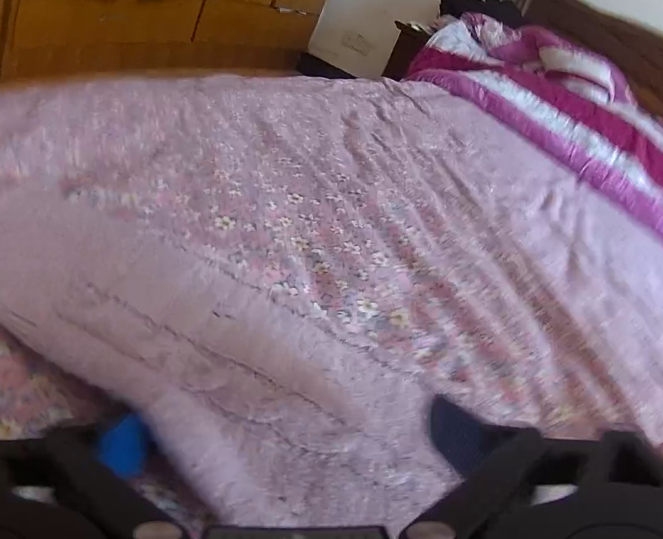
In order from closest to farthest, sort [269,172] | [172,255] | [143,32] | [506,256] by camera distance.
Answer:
[172,255] < [269,172] < [506,256] < [143,32]

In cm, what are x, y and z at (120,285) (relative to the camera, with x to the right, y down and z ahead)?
(-9.1, 0.6, 18.7)

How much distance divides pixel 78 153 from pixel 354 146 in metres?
0.280

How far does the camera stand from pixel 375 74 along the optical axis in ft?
7.235

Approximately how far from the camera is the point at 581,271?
1.567 ft

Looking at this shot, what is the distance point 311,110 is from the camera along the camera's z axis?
52.2 centimetres

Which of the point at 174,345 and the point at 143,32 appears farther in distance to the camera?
the point at 143,32

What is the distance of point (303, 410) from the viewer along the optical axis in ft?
0.584

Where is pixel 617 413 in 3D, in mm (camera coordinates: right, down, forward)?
(195, 94, 262)

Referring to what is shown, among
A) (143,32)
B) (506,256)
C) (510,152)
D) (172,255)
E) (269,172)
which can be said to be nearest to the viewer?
(172,255)

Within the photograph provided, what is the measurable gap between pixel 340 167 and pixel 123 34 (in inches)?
60.24

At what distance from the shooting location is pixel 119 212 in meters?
0.227

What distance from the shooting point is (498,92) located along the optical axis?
1.222 m

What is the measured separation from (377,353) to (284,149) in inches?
8.62

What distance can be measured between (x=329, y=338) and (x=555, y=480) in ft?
0.474

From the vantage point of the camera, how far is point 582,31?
61.16 inches

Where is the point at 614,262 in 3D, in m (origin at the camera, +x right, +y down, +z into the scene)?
(0.406, -0.013, 0.579)

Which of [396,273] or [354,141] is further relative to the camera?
[354,141]

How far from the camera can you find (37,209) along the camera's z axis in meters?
0.203

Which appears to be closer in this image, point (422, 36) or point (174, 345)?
point (174, 345)

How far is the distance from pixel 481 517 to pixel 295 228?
0.232 m

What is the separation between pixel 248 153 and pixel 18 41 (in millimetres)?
1435

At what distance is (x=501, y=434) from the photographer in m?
0.103
